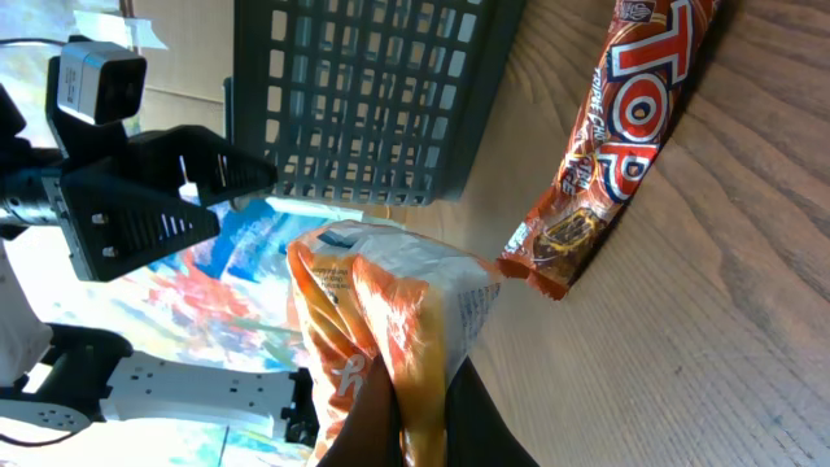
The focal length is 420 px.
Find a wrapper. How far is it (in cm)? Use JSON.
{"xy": [658, 27], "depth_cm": 16.8}
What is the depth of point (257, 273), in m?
1.122
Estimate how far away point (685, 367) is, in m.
0.165
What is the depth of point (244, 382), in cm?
50.2
